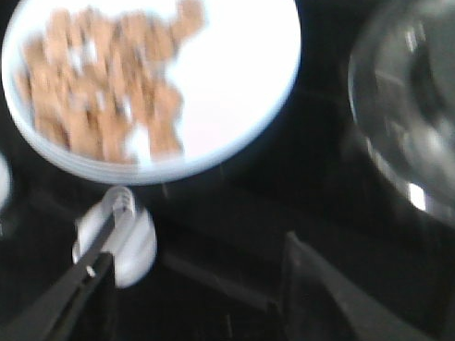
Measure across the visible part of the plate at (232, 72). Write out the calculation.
Physical span ≈ 18.7 cm
Edge pixels: (1, 65), (298, 65)
Apparent span = 298 - 1 = 297 px
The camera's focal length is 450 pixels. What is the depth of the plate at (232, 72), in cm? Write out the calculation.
Depth = focal length × physical span / apparent span = 450 × 18.7 / 297 = 28.3 cm
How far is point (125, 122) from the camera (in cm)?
28.3
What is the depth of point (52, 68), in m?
0.30
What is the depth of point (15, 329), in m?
0.08
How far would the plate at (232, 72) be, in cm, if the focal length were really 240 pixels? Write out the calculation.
Depth = focal length × physical span / apparent span = 240 × 18.7 / 297 = 15.1 cm
